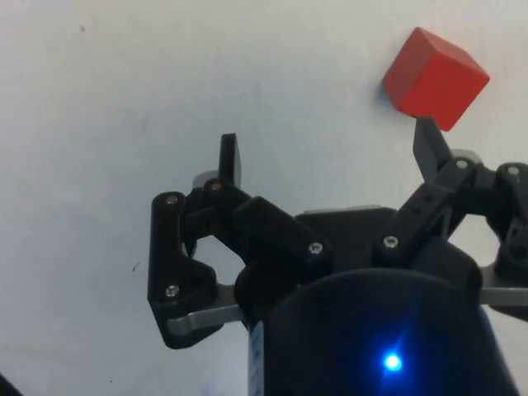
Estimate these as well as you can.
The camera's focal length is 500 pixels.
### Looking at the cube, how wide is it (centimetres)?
6.5

